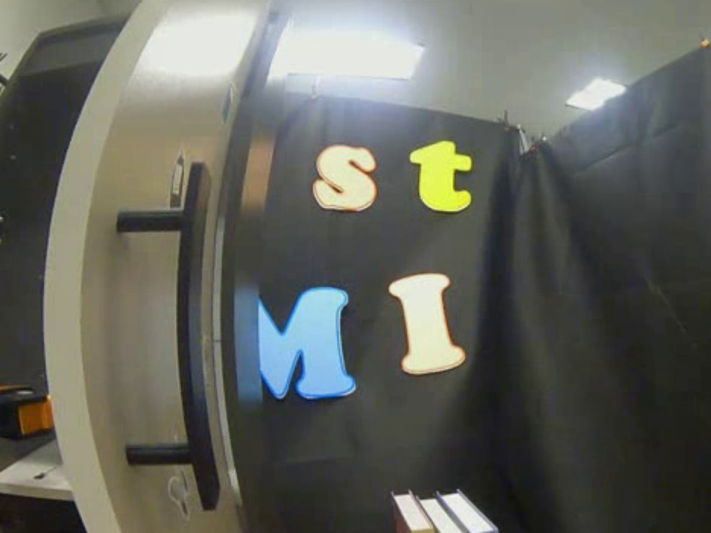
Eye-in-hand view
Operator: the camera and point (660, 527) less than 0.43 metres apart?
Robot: No
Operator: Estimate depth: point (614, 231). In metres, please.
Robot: ~0.983 metres
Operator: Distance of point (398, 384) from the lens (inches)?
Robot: ~45.7 inches
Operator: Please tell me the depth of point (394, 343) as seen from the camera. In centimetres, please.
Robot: ~120.0 centimetres
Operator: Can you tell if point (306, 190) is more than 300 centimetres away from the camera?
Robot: No
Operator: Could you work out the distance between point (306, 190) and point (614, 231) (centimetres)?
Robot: ~80.2 centimetres
